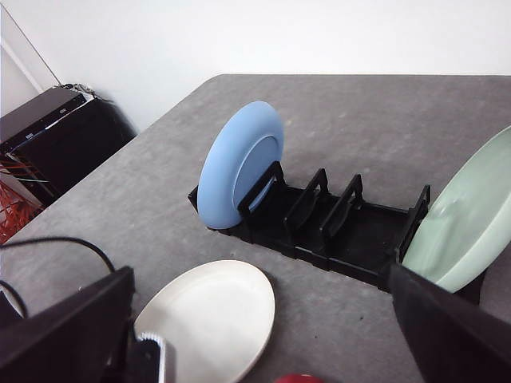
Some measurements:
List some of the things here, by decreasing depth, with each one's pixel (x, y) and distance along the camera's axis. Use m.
1. black electronics cabinet: [61, 135], 1.635 m
2. black dish rack: [348, 234], 0.493 m
3. white plate: [217, 317], 0.474 m
4. blue plate: [252, 139], 0.467 m
5. light green plate: [468, 226], 0.386 m

